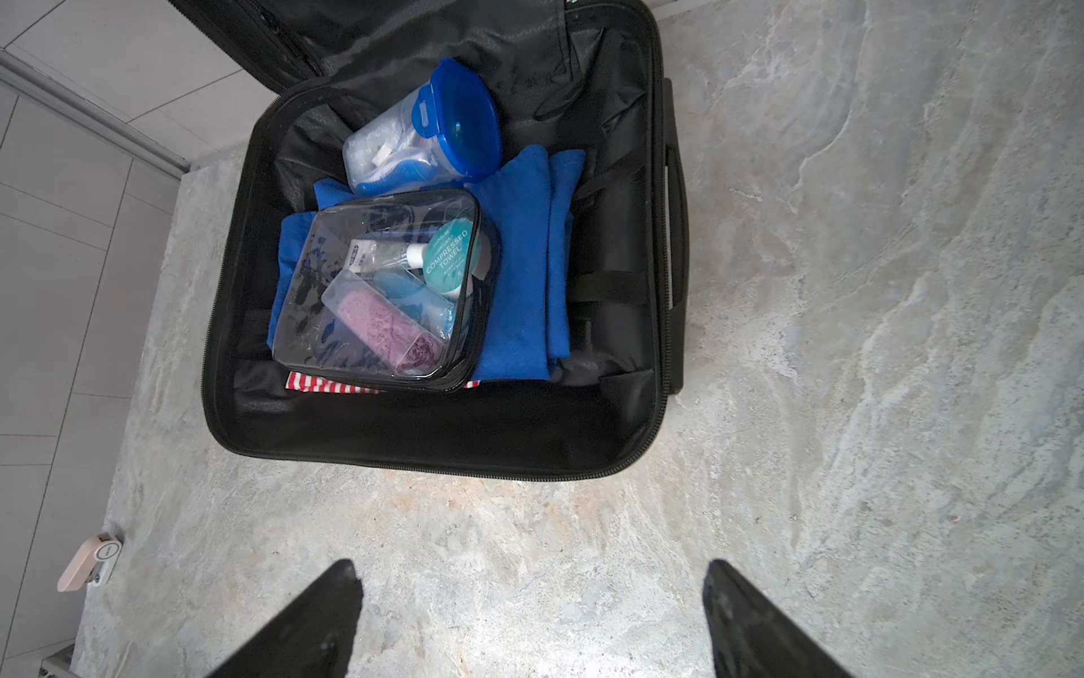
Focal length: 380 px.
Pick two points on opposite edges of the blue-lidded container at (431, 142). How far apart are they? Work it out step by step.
Actual size: about 14.5 cm
Edge pixels: (351, 135), (496, 116)
Apparent size = sqrt((496 - 351)^2 + (135 - 116)^2) = 146 px
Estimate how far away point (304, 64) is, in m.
0.382
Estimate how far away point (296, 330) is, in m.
0.319
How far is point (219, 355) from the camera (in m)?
0.333
